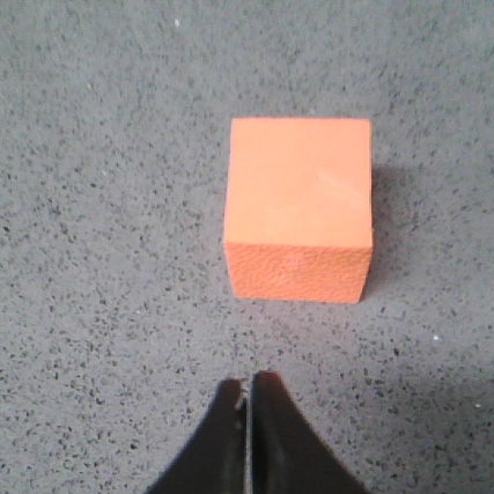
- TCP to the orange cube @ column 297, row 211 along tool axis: 0.121 m
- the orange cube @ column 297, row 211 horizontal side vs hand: right
